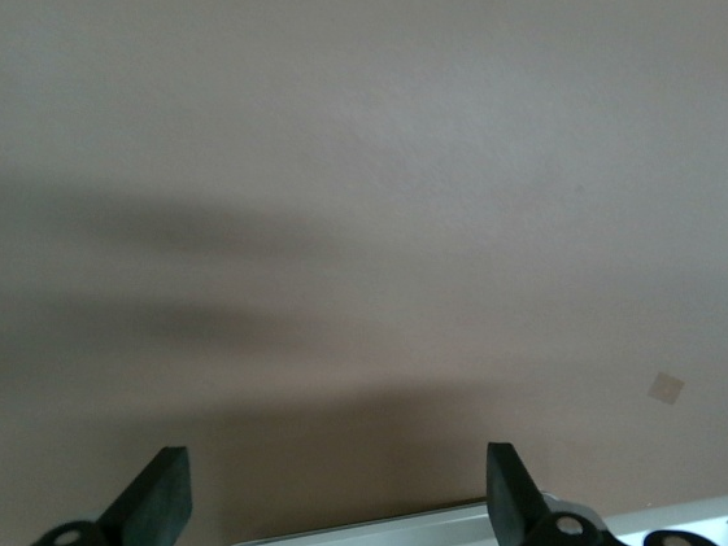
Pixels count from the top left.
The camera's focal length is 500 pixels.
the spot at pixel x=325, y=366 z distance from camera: 38.5 cm
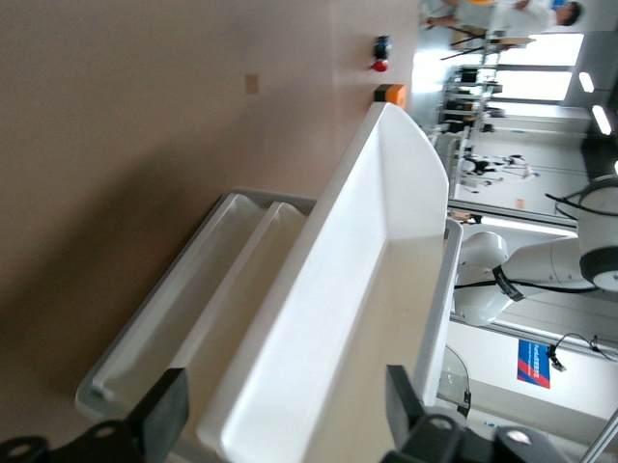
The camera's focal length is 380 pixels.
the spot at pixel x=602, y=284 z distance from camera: 60.3 cm
